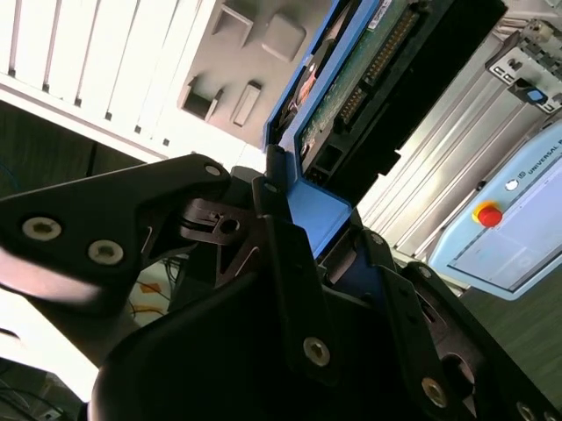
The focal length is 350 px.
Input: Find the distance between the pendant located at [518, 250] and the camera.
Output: 0.548 m
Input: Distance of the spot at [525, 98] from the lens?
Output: 0.317 m
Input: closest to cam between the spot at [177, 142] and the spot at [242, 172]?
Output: the spot at [242, 172]
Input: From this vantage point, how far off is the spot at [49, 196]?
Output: 0.074 m
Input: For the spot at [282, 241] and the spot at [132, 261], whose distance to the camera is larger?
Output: the spot at [282, 241]
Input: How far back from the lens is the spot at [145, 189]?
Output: 0.089 m
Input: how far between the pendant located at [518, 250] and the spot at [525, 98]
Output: 0.324 m
